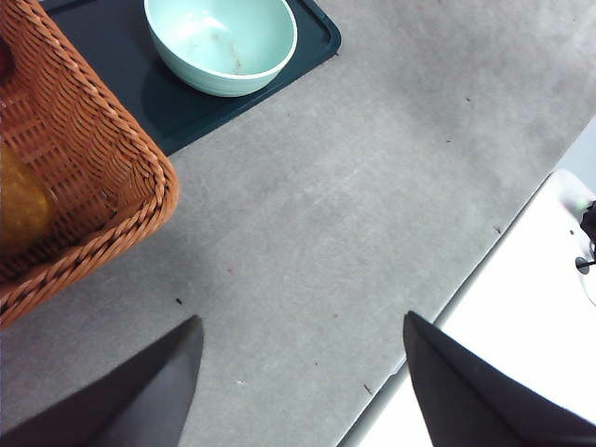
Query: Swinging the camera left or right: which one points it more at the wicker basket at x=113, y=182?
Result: left
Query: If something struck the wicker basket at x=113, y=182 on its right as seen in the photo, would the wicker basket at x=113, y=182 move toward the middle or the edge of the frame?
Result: the edge
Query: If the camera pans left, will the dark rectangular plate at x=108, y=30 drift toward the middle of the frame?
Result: yes
